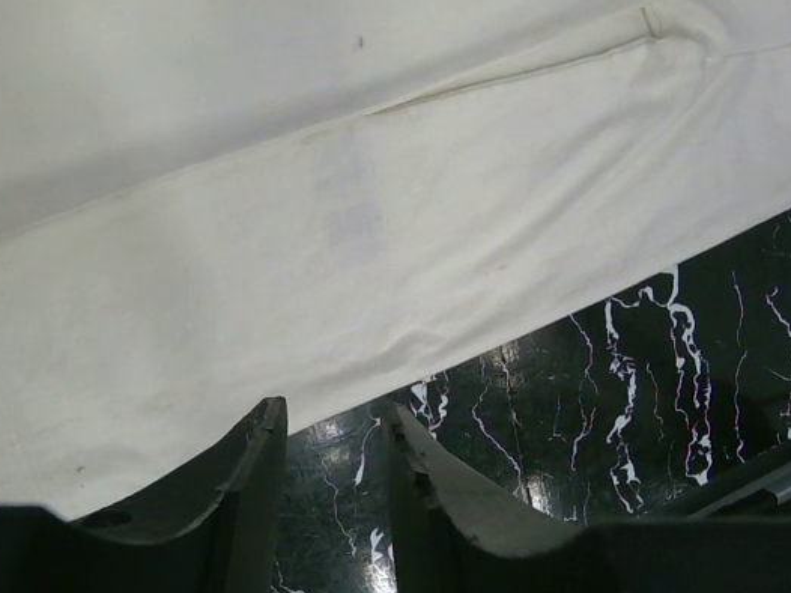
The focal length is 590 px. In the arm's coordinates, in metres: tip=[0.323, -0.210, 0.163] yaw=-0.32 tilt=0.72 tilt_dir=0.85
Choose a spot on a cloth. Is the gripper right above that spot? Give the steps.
Cloth: at (160, 200)
Going straight down, the gripper lands at: (239, 317)
Gap right in the image ≈ -0.035 m
Gap up in the image ≈ 0.055 m
Image right, in the arm's axes = (cos(yaw), sin(yaw)) = (cos(-0.32), sin(-0.32)) = (0.949, -0.315)
Image up, in the arm's axes = (-sin(yaw), cos(yaw)) = (0.315, 0.949)
Move = gap right · image right + gap up · image up = -0.035 · (0.949, -0.315) + 0.055 · (0.315, 0.949) = (-0.016, 0.063) m
Target = tip + move = (0.323, -0.210) + (-0.016, 0.063) = (0.307, -0.147) m
Length of the move = √((-0.016)² + 0.063²) = 0.065 m
Lined up (within 0.02 m)? 0.065 ≥ 0.02, so no
